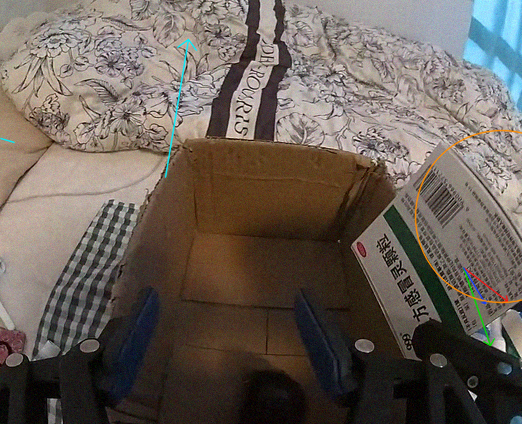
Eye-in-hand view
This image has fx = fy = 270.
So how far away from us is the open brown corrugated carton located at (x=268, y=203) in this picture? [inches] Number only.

12.7

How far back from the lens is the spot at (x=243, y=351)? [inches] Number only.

10.3

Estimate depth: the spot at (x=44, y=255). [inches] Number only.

12.2

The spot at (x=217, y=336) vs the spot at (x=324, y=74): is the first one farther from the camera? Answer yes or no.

no

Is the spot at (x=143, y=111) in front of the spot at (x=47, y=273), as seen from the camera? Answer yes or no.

no

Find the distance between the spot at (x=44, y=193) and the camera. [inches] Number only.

15.7

